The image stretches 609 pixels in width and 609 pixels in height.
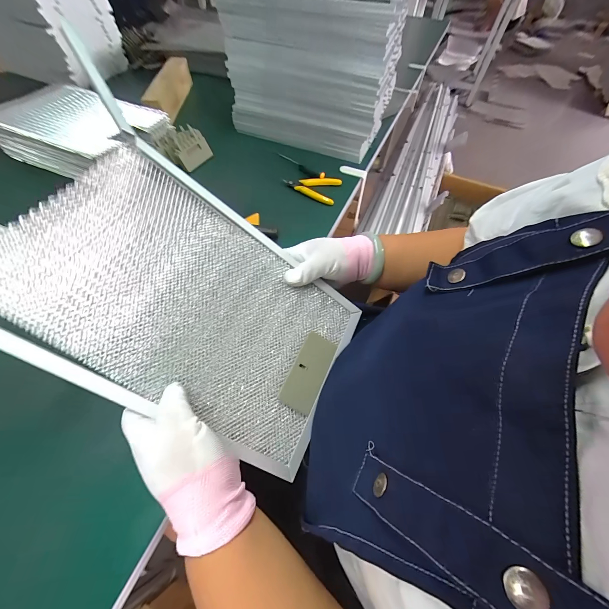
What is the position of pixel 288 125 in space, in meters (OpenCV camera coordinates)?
(-0.037, -0.407, 0.620)

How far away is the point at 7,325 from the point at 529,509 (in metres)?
0.37

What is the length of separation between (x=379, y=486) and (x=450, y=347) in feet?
0.34

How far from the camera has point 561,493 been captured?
0.408 ft

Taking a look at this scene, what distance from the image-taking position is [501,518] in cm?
13.3

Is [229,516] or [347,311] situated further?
[347,311]

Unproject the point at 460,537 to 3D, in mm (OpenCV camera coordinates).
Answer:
(73, 110, 128)

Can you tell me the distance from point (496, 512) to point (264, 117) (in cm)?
75.8

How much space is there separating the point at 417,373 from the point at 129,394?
23.9 cm

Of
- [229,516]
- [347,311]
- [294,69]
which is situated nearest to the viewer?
[229,516]

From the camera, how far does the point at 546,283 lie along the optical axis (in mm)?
178

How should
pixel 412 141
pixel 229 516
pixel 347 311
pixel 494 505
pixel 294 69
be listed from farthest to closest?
pixel 412 141
pixel 294 69
pixel 347 311
pixel 229 516
pixel 494 505

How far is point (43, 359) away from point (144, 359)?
7.1 cm

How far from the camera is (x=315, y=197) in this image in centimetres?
56.7

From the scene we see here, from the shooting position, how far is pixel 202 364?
10.67 inches

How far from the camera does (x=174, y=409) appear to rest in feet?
0.71

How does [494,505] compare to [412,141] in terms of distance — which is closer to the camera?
[494,505]

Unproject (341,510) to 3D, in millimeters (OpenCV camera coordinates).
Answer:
(26, 147, 194)

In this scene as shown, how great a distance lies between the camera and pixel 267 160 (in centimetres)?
65.4

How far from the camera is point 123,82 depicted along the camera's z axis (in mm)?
898

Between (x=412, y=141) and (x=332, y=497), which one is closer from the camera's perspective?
(x=332, y=497)

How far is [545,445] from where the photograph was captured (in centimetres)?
13.3

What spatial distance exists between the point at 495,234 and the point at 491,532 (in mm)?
240
